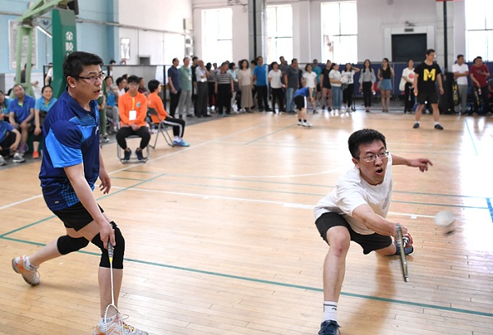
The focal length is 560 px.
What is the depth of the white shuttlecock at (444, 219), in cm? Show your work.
Endpoints: (434, 218), (455, 218)
Real span ~ 11.6 cm
Apparent span = 455 - 434 = 21 px
Depth = focal length * real span / apparent span = 560 * 11.6 / 21 = 309.3 cm
